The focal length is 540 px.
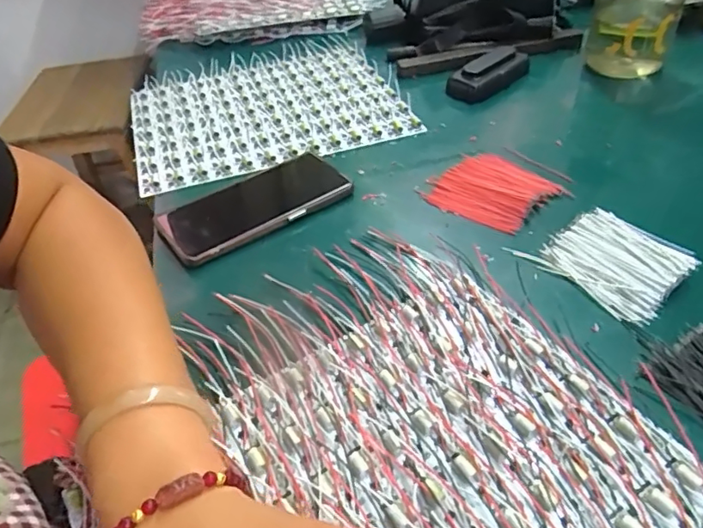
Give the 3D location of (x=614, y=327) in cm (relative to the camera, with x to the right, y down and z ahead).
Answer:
(17.5, 4.2, 35.8)

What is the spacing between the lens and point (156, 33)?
0.789 metres

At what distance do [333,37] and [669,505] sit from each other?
0.673 meters

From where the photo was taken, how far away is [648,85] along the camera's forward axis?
1.894ft

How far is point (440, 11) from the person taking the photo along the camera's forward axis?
2.201ft

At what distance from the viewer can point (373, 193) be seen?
0.496 m

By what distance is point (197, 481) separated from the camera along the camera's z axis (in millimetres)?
220

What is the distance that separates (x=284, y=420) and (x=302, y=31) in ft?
2.013

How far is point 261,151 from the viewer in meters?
0.552

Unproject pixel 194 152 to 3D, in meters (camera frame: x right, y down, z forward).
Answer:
(-0.162, -0.115, 0.561)

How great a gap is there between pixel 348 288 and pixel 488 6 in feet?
1.479

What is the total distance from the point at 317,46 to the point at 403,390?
558mm

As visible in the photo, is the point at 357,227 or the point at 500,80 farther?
the point at 500,80

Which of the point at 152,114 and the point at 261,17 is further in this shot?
the point at 261,17

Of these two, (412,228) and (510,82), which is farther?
(510,82)

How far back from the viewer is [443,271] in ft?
1.326

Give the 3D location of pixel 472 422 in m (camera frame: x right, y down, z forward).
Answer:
(0.069, 0.091, 0.309)

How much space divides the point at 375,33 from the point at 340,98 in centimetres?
18.4

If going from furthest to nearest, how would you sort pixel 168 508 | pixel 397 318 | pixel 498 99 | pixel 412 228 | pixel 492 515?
pixel 498 99 > pixel 412 228 > pixel 397 318 > pixel 492 515 > pixel 168 508

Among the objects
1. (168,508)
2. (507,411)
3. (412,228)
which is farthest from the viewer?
(412,228)

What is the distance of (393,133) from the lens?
1.848 feet

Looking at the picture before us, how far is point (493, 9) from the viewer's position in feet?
2.130

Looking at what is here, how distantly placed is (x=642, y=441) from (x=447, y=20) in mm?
552
